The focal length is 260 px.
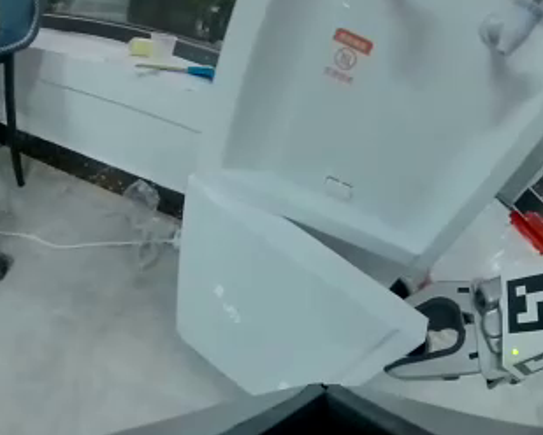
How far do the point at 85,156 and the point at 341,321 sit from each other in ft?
2.921

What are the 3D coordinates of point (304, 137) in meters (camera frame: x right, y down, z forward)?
(0.033, -0.083, 0.269)

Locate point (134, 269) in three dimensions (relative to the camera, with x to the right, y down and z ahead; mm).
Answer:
(-341, 119, 628)

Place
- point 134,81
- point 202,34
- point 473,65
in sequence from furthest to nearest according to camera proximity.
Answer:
point 202,34, point 134,81, point 473,65

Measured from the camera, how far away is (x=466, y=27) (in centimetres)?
17.1

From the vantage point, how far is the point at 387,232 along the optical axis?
0.284 meters

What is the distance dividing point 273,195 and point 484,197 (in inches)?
8.92

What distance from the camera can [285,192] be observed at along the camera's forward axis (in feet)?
0.936

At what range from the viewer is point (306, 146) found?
0.274 meters

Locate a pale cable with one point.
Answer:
(39, 239)

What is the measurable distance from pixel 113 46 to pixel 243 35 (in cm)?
85.4

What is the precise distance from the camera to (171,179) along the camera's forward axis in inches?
29.49

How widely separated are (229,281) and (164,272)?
0.386 metres

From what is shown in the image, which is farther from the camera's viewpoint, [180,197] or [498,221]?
[180,197]

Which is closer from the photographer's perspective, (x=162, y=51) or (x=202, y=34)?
(x=162, y=51)

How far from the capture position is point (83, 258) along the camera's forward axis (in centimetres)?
60.4

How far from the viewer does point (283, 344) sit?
314mm

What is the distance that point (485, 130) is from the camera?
209 mm

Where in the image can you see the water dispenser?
(426, 39)
